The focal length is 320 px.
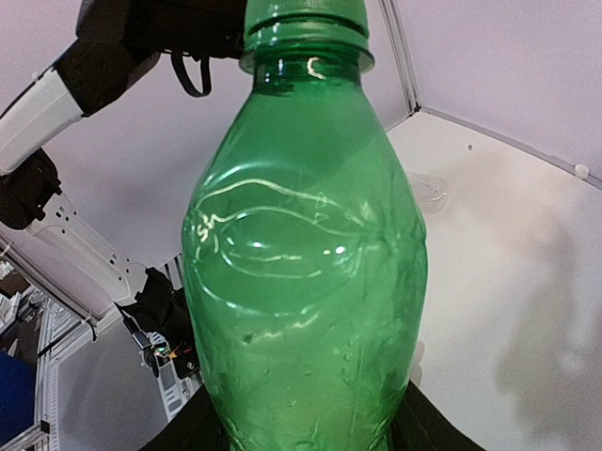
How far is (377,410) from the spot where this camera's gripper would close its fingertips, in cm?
4.2

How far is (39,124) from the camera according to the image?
0.702ft

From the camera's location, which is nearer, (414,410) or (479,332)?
(414,410)

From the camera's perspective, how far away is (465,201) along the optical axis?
1.692 feet

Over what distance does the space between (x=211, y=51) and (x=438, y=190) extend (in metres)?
0.52

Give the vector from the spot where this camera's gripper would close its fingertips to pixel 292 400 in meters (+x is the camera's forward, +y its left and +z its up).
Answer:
(-0.040, 0.003, 0.020)

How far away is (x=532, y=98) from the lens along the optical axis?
477 millimetres

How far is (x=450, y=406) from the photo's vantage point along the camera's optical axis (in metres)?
0.31

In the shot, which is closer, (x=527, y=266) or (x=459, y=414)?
(x=459, y=414)

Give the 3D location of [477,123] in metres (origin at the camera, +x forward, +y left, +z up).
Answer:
(0.655, -0.413, 0.238)

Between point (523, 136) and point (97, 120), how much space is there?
33.75 inches

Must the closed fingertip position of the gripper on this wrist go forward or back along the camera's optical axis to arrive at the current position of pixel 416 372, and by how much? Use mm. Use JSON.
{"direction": "forward", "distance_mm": 267}

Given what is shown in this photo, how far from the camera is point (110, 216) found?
600 mm

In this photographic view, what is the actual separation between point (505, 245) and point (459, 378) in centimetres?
21.8

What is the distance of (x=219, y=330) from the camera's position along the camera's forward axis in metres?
0.06

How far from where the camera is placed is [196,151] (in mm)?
623

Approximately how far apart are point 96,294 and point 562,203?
3.261 ft

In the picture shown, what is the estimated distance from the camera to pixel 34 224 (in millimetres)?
308

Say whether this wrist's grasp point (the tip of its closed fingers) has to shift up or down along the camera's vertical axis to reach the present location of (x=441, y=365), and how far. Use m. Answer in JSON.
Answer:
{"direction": "down", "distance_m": 0.125}

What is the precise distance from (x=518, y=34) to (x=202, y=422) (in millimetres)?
670

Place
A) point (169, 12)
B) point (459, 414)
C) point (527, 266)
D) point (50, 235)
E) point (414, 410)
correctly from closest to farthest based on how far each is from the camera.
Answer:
point (414, 410) → point (169, 12) → point (459, 414) → point (50, 235) → point (527, 266)

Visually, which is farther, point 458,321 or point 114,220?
point 114,220

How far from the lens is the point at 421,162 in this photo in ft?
2.06

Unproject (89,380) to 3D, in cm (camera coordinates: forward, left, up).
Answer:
(54.5, 47.1, -34.6)

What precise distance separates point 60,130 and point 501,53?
0.70 m

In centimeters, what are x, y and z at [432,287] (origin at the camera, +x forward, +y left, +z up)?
(43.5, -18.9, -9.3)

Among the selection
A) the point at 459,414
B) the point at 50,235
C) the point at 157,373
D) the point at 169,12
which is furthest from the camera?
the point at 157,373
